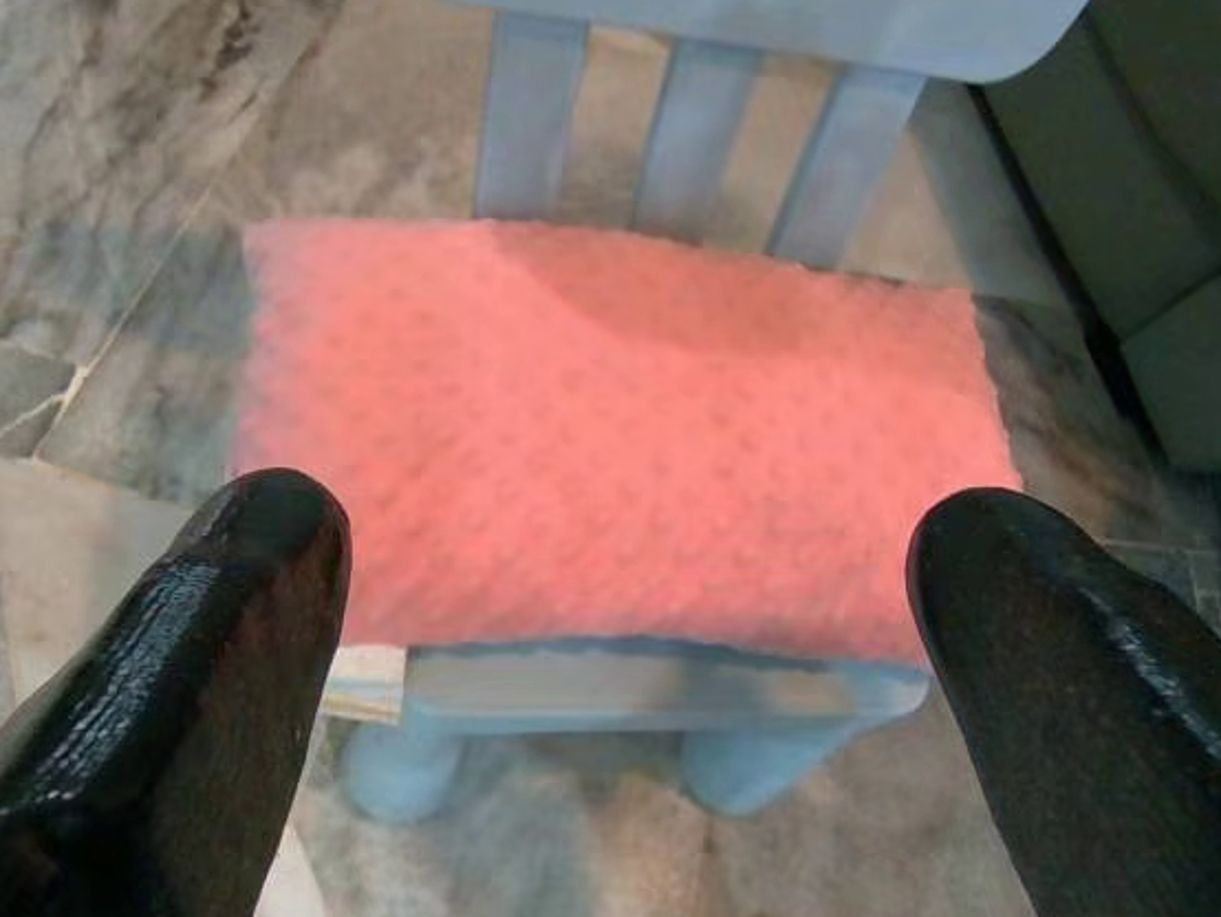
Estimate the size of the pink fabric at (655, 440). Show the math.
Real size ≈ 38.2 cm
Endpoints: (240, 426), (1006, 453)
Apparent size = √((1006 - 240)² + (453 - 426)²) = 766 px
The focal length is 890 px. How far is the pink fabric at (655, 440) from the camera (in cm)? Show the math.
Distance = focal length · real size / apparent size = 890 · 38.2 / 766 = 44.4 cm
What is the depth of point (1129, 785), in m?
0.067
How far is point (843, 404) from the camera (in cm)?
43.7
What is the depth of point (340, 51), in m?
0.983
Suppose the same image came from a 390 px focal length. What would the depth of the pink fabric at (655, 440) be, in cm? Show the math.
Distance = focal length · real size / apparent size = 390 · 38.2 / 766 = 19.4 cm
